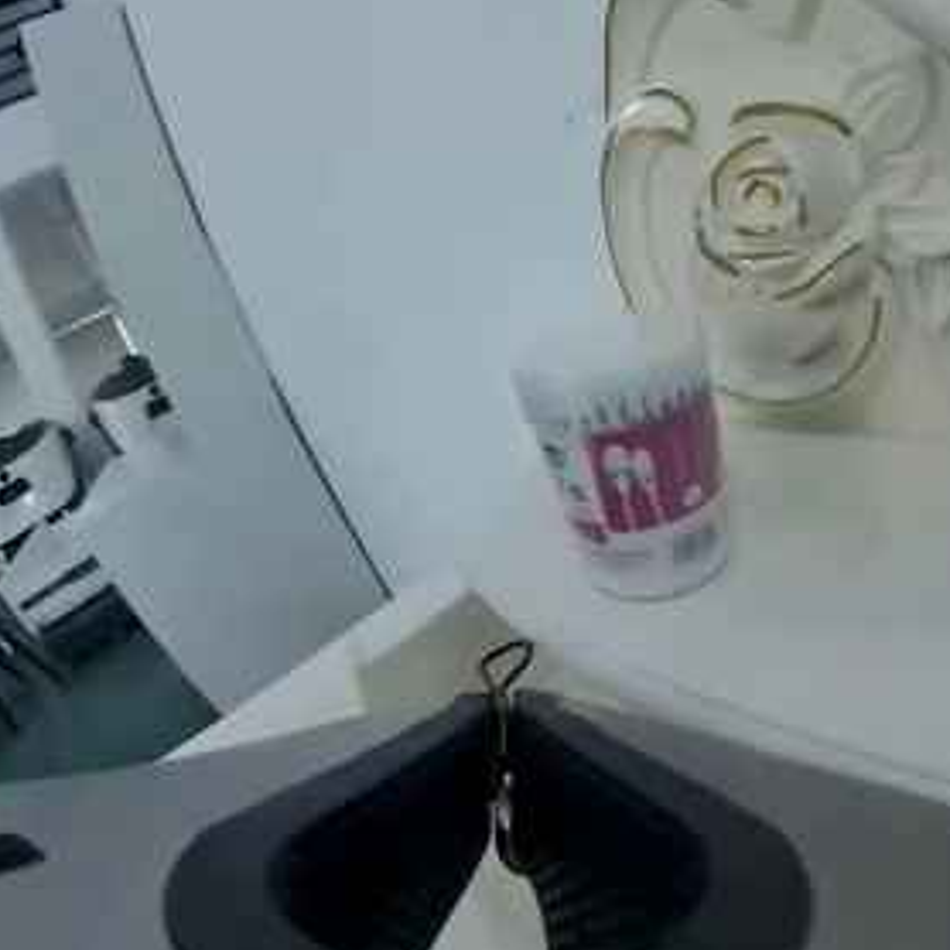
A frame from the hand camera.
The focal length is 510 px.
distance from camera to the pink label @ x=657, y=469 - 13cm
